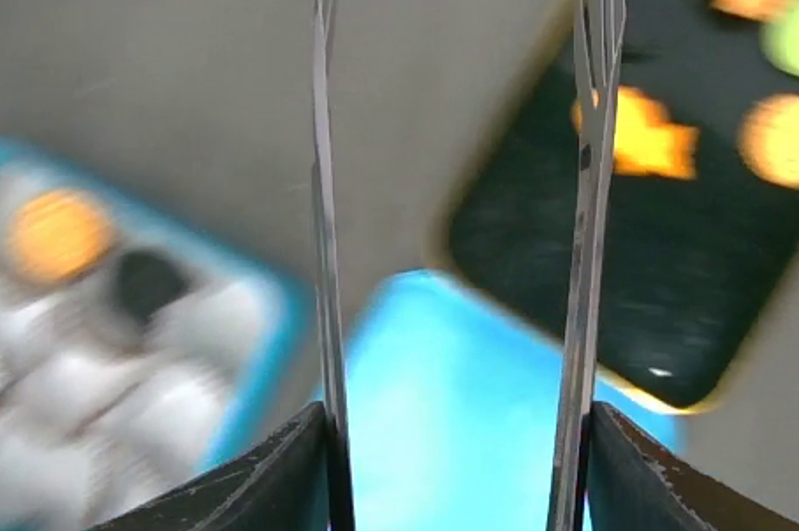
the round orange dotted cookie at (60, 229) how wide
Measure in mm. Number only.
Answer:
54
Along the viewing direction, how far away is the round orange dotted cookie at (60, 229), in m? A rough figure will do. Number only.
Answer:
0.37
